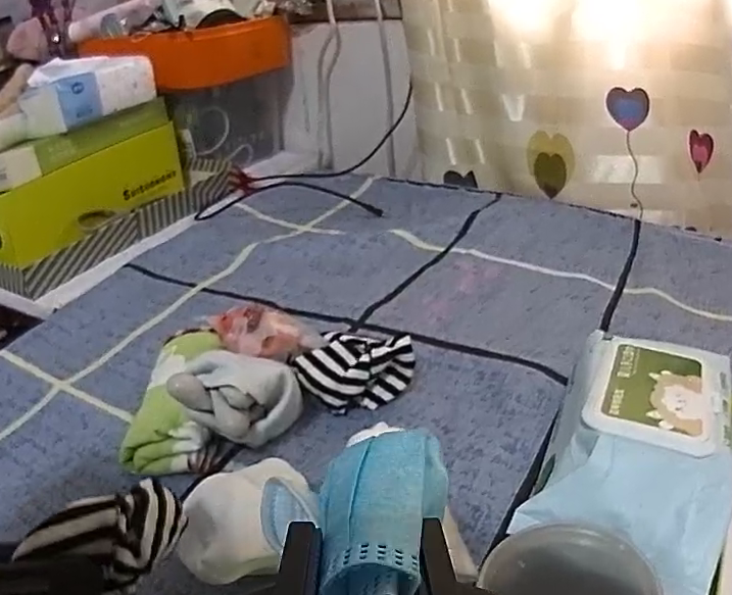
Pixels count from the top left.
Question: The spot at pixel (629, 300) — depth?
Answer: From the viewpoint of this photo, the spot at pixel (629, 300) is 483 mm away.

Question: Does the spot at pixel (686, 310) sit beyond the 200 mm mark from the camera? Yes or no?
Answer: yes

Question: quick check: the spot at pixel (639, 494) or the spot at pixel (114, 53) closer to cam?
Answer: Of the spot at pixel (639, 494) and the spot at pixel (114, 53), the lower depth value goes to the spot at pixel (639, 494).

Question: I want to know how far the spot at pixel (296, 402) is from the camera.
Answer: The spot at pixel (296, 402) lies at roughly 356 mm from the camera.

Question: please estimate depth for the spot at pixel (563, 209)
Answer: The distance between the lens and the spot at pixel (563, 209) is 646 mm.

